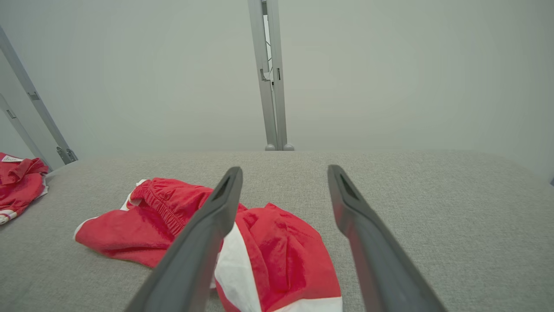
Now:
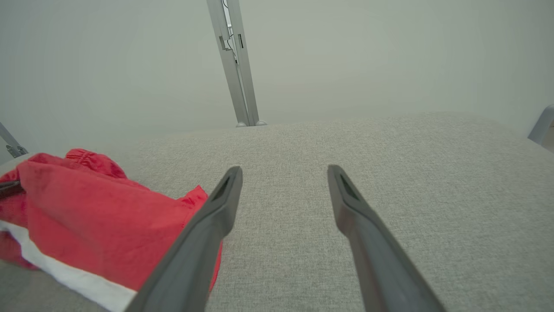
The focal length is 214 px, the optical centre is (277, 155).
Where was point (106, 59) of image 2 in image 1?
[159, 81]
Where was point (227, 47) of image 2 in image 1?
[265, 78]
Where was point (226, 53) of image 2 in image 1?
[264, 84]
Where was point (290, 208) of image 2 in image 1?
[326, 228]
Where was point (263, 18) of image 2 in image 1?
[300, 56]
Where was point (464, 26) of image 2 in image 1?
[488, 70]
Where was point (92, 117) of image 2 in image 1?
[139, 129]
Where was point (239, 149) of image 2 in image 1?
[277, 172]
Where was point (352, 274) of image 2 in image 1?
hidden
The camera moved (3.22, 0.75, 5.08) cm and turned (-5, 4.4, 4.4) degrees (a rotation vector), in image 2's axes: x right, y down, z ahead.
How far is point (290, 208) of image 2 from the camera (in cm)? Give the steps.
Same point in image 1: (326, 228)
Lens distortion: small
Corrected for the turn = (326, 228) rotated by (5, -4.4, -4.4) degrees = (313, 204)
Shift in x = 313 - 290 = 23 px
Pixels from centre = 313 - 277 = 36 px
Depth = (focal length × move right - pixels from centre × move ahead) / shift = (214 × 3.22 - 36 × 5.08) / 23 = (689.08 - 182.88) / 23 = 506.2 / 23 = 22.0 cm
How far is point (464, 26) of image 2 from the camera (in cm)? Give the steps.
Same point in image 1: (488, 70)
Lens distortion: too large to triangulate
Depth ≈ 52.7 cm
